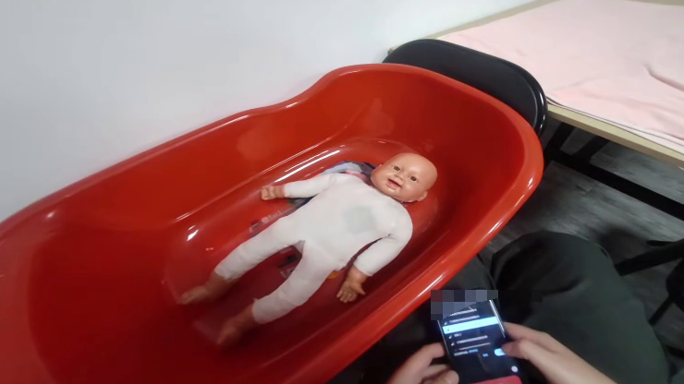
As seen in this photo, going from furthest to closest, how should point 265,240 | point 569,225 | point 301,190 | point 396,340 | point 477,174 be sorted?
point 569,225 > point 301,190 > point 265,240 > point 477,174 > point 396,340

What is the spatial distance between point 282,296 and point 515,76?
1.914 feet

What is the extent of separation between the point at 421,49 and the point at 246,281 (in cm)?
65.3

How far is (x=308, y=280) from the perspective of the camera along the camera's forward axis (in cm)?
50.0

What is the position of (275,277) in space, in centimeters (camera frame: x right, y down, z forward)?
(-10.9, 19.5, 58.3)

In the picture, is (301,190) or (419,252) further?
(301,190)

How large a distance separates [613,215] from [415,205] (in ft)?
3.20

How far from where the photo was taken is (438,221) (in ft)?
1.76

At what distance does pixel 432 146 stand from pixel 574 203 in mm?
916

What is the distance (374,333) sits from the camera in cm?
32.8

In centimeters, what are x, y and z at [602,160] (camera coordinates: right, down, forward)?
(116.8, -17.9, 113.6)

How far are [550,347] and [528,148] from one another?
0.31 meters

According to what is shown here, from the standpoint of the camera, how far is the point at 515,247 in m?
0.56

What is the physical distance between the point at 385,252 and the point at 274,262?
0.674 feet

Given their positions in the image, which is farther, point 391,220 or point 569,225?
point 569,225

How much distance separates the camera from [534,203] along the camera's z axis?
1031mm

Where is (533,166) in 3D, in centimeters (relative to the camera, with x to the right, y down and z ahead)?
(26.4, -4.4, 36.6)

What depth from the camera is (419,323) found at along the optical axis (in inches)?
17.03

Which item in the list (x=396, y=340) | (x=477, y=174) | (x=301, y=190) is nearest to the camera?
(x=396, y=340)

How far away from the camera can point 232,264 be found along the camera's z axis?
55.0 centimetres

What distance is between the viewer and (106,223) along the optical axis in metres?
0.54

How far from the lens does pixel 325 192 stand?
0.56 meters
